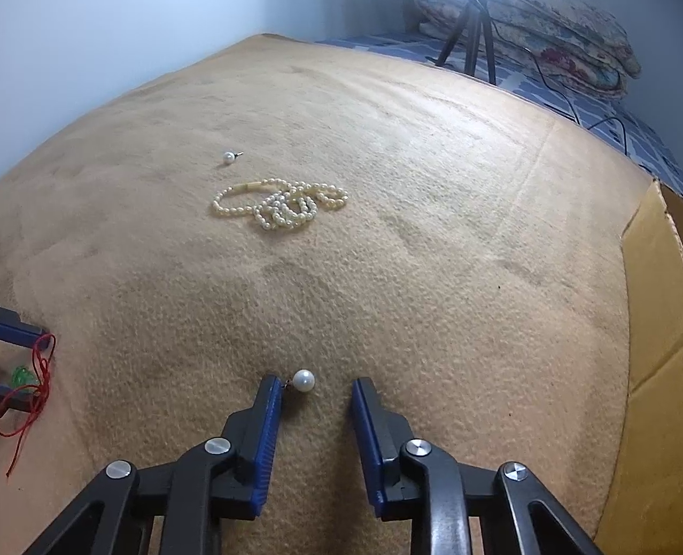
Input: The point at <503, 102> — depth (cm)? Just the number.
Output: 36.3
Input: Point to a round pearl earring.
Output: <303, 380>
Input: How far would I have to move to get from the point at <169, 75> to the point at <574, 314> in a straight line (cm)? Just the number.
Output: 60.3
